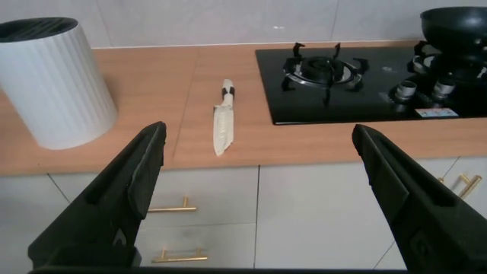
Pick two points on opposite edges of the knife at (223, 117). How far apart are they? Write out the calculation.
True size ≈ 4.3 cm
Edge pixels: (213, 117), (233, 117)
Apparent size = 233 - 213 = 20 px
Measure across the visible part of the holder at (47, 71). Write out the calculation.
True size ≈ 22.9 cm
Edge pixels: (25, 19), (78, 145)
Apparent size = √((78 - 25)² + (145 - 19)²) = 137 px
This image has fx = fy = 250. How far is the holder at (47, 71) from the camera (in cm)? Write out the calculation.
Distance from the camera = focal length · true size / apparent size = 250 · 22.9 / 137 = 41.8 cm
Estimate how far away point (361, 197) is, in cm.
55.9
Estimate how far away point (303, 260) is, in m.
0.809
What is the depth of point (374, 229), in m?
0.686
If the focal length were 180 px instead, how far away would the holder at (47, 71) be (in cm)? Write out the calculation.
Distance from the camera = focal length · true size / apparent size = 180 · 22.9 / 137 = 30.1 cm
